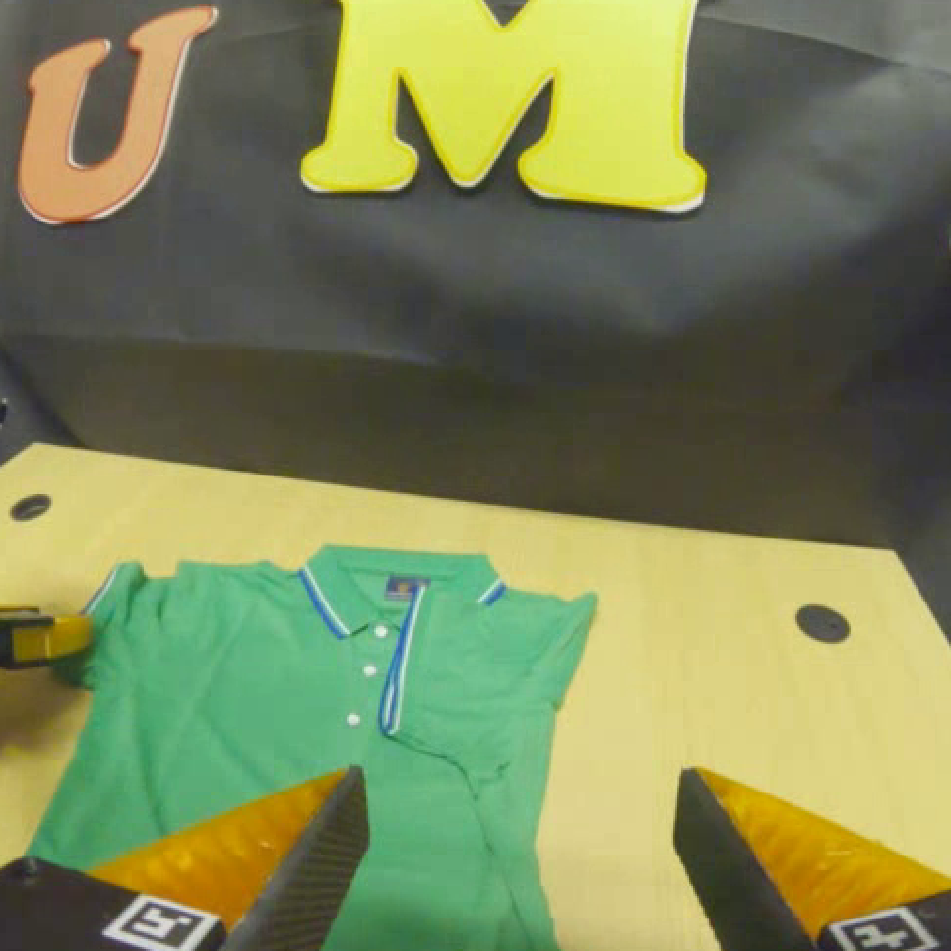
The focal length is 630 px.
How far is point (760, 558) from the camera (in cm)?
61.3
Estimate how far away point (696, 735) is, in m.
0.406
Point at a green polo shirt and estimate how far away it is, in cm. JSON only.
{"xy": [373, 662], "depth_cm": 43.9}
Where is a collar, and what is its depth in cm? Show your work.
Pixel: (337, 573)
Opposite edges: (310, 597), (485, 557)
Apparent span = sqrt((485 - 310)^2 + (597 - 557)^2) = 180 px
Physical span ≈ 15.8 cm
Depth = focal length * physical span / apparent span = 630 * 15.8 / 180 = 55.3 cm
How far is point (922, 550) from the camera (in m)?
0.602
